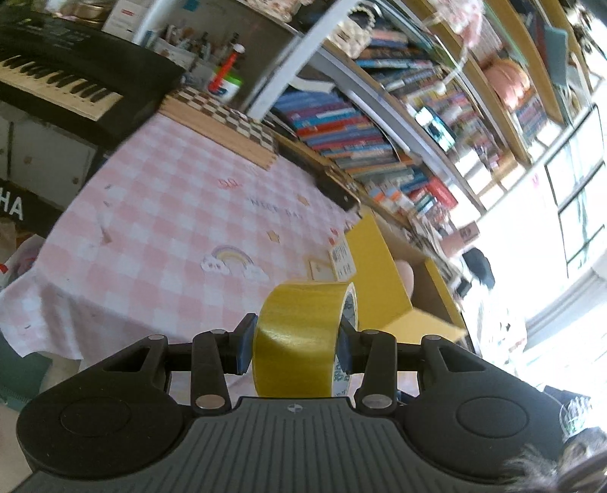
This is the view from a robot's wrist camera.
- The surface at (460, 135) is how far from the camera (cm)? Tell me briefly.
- 78.0 centimeters.
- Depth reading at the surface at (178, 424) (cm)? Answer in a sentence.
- I'd estimate 5.0 centimeters.
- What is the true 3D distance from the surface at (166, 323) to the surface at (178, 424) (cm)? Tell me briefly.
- Straight line: 23.7 centimeters.
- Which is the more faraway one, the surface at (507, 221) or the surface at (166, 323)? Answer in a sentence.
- The surface at (507, 221) is more distant.
